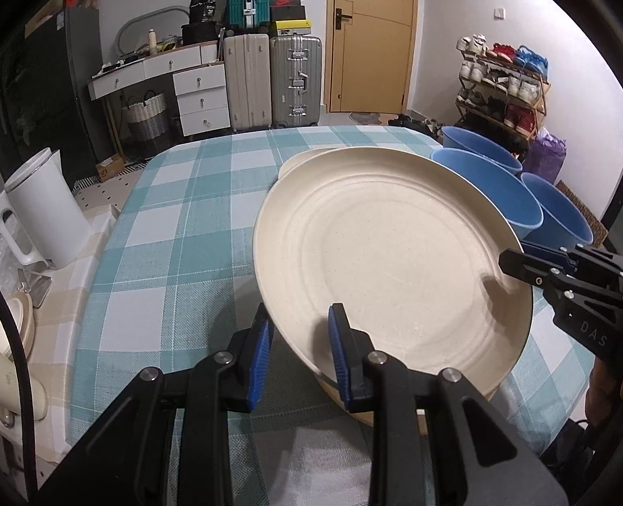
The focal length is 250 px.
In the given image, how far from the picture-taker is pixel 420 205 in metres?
0.194

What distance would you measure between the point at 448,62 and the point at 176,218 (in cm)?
302.1

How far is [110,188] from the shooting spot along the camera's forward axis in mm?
1393

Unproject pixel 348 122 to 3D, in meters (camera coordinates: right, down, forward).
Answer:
(0.396, -1.365, 2.322)

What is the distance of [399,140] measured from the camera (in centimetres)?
63.0

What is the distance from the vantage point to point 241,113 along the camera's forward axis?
1686 millimetres

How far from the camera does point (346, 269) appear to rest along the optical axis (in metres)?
0.161

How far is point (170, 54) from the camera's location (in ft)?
3.754

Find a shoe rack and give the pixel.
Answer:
(502,84)

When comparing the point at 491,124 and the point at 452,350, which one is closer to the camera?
the point at 452,350

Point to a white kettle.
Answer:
(45, 209)

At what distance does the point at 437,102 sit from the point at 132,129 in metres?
3.155

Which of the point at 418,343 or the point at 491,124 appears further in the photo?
the point at 491,124

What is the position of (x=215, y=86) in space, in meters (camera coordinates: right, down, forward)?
(-0.715, -1.264, 1.463)

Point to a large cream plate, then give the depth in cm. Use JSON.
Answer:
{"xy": [393, 267], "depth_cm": 16.5}

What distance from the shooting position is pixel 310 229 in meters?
0.175

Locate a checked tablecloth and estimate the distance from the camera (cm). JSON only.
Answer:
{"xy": [178, 242], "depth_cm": 31.3}

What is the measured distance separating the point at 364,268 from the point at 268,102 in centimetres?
197.2

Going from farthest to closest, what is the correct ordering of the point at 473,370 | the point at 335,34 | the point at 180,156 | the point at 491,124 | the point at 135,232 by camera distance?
the point at 335,34 > the point at 491,124 > the point at 180,156 > the point at 135,232 > the point at 473,370

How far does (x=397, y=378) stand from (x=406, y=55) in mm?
3394

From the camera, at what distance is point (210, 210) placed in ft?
1.195
